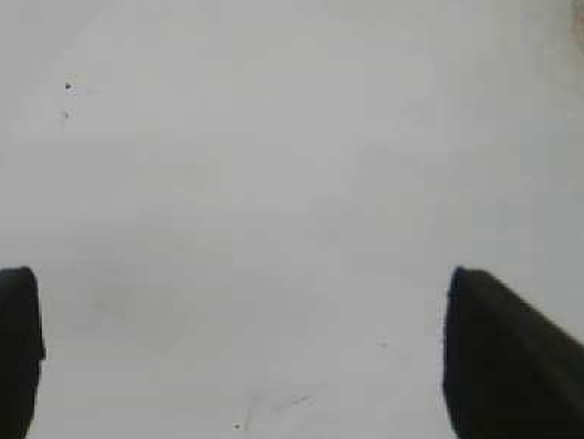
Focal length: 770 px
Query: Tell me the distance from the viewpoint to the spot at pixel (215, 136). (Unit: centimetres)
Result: Somewhere near 40.1 centimetres.
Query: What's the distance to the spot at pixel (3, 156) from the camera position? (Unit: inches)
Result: 15.3 inches, roughly.
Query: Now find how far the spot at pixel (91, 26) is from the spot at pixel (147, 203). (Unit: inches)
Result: ~4.8 inches
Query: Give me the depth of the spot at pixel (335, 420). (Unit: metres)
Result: That's 0.340 metres.
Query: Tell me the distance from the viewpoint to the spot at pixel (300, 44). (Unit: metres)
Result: Around 0.432 metres.
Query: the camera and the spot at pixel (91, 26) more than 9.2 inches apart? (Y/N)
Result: Y
